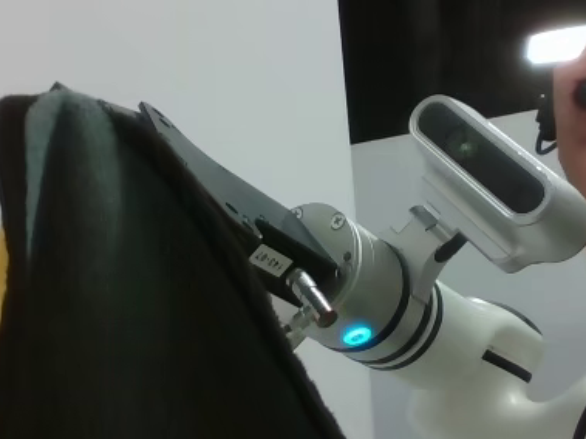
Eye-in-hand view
**Straight-line distance, the spot at pixel 308,189 to the spot at pixel 472,85 (mm)?**
3554 mm

**does the spot at pixel 370,172 exceed 4000 mm in distance from the camera
Write 1 for yes and 0 for no.**
0

**Need depth of the spot at pixel 48,73 from the camera. (Unit: mm)**
908 mm

**Which is nearer to us in this shot, the spot at pixel 472,85 or the spot at pixel 308,189?**
The spot at pixel 308,189

**Estimate depth: the spot at pixel 127,2. (Unit: mm)**
952 mm

**Is the spot at pixel 246,10 farther from the camera than the spot at pixel 585,274, or is it the other way around?**
The spot at pixel 585,274

**So how far is the spot at pixel 127,2 from the spot at pixel 246,10 (mm)?**
118 mm

